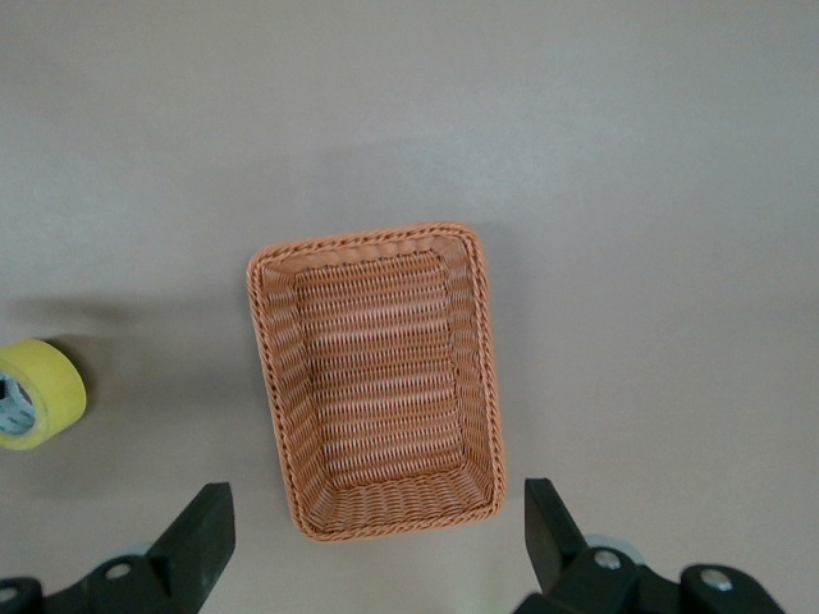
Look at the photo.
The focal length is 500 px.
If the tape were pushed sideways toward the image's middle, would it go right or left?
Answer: right
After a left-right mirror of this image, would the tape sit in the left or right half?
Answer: right
